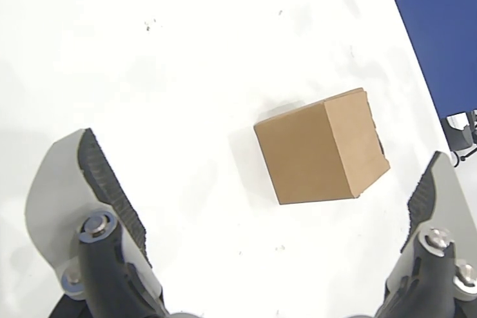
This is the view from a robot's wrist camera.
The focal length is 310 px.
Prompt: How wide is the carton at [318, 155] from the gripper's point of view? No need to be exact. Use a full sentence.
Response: Measured across, the carton at [318, 155] comes to 111 millimeters.

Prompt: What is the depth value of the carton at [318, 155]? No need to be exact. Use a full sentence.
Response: In camera coordinates, the carton at [318, 155] has a depth of 265 millimeters.

